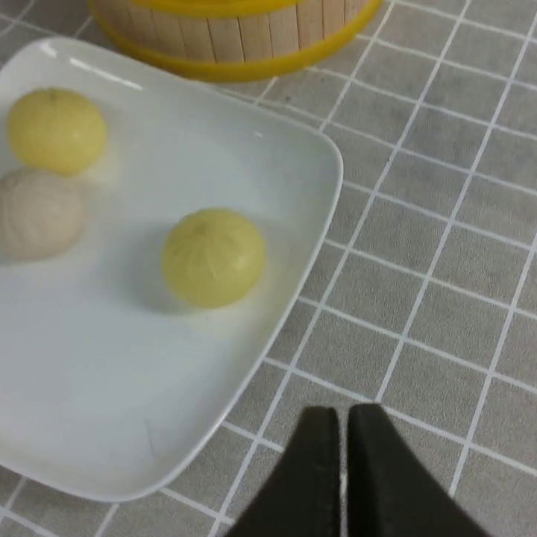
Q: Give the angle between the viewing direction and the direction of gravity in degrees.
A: 30°
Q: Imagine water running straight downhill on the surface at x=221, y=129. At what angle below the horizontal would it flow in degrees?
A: 25°
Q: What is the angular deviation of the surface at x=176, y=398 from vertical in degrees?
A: 85°
